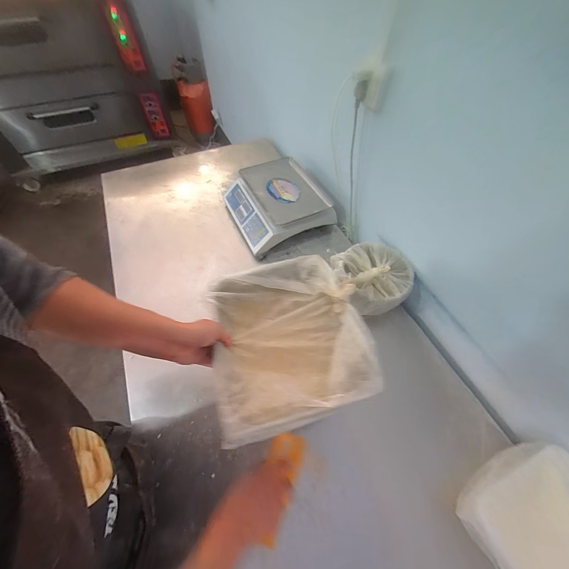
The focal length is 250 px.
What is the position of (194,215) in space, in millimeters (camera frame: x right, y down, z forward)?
(-359, -277, 996)

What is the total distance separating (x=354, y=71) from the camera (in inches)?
22.13

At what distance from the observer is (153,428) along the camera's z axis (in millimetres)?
602

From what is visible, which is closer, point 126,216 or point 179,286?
point 179,286

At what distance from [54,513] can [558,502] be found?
757 millimetres

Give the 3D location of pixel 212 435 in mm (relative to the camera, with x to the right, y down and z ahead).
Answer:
(-172, 359, 592)

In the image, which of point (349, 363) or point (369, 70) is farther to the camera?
point (369, 70)

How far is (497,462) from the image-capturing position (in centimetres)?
51.8

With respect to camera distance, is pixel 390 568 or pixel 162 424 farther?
pixel 162 424

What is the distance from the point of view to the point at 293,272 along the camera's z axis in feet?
1.86

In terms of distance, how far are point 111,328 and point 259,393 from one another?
0.845 ft

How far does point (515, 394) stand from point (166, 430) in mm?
824

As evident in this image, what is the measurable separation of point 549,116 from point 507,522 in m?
0.88

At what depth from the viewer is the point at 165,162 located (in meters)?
1.22

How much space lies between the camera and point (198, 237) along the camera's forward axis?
3.094ft

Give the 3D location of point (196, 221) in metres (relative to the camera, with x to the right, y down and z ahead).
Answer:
(-0.346, -0.247, 0.982)

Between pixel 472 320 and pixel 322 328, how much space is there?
2.071ft

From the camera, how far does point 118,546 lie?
0.33 meters

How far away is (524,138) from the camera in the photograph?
0.65m

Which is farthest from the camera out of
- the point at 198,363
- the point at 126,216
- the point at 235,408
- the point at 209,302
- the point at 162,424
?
the point at 126,216

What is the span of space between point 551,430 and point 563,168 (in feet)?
2.19

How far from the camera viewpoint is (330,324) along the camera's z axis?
477 millimetres

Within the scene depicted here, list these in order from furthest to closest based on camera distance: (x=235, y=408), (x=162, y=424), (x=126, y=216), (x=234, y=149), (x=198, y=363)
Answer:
(x=234, y=149), (x=126, y=216), (x=162, y=424), (x=198, y=363), (x=235, y=408)
